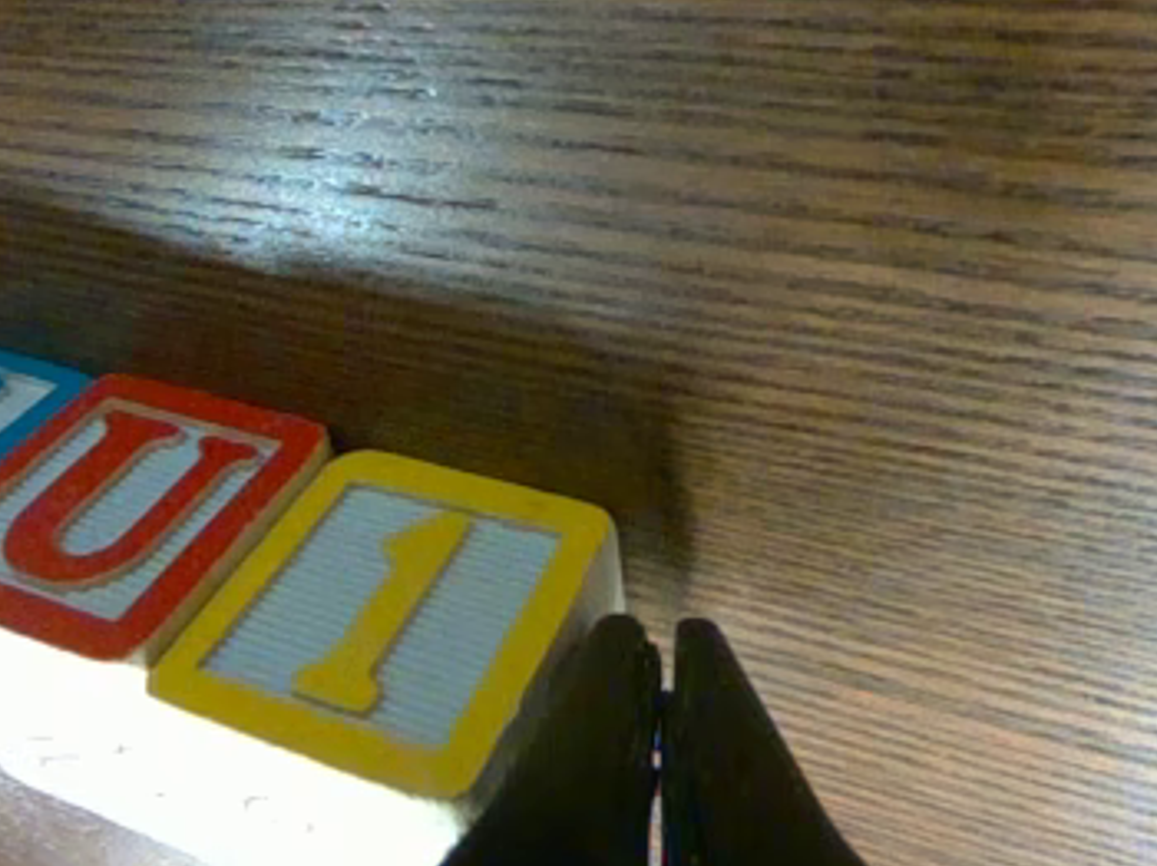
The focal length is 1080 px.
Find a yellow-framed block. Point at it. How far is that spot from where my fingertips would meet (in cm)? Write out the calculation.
Where the fingertips would meet: at (649, 671), depth ~ 9.5 cm
Yellow-framed block: at (576, 593), depth ~ 8.9 cm
Ahead = object depth - fingertip depth = 8.9 - 9.5 = -0.6 cm
Right of the fingertips ~ -0.6 cm
Down from the fingertips ~ -0.9 cm
Distance = sqrt(ahead**2 + right**2 + down**2) = sqrt((-0.6)**2 + (-0.6)**2 + (-0.9)**2) = 1.2 cm
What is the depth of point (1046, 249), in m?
0.07
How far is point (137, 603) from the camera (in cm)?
8.8
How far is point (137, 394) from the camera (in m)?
0.11
